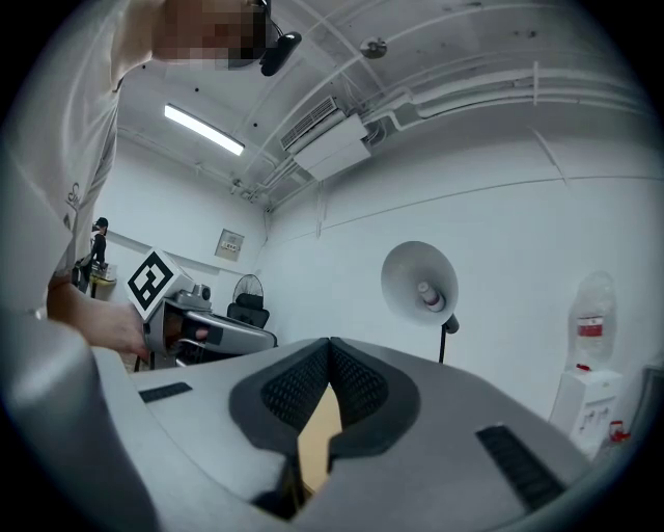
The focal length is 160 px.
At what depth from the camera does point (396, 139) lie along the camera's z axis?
1638 mm

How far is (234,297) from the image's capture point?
2.331m

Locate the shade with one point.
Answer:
(421, 280)

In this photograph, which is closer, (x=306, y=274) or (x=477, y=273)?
(x=477, y=273)

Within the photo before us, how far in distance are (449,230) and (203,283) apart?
3562 mm

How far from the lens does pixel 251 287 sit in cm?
228.0

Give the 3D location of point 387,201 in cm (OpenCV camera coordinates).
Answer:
(55.7, -60.7, 149.0)

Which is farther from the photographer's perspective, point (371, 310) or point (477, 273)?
point (371, 310)

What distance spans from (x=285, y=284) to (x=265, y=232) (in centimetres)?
171.7

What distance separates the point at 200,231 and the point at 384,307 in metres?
3.184

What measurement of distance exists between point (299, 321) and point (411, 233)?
5.156ft

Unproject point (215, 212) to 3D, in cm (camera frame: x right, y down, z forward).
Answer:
(-226.8, -92.9, 253.7)

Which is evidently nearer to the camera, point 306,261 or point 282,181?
point 306,261

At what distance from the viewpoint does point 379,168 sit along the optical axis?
1.699 meters

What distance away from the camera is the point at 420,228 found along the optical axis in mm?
1185

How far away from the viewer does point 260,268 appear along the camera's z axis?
3.054 meters

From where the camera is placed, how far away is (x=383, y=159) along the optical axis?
5.573ft

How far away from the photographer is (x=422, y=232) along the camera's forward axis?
1.162 m
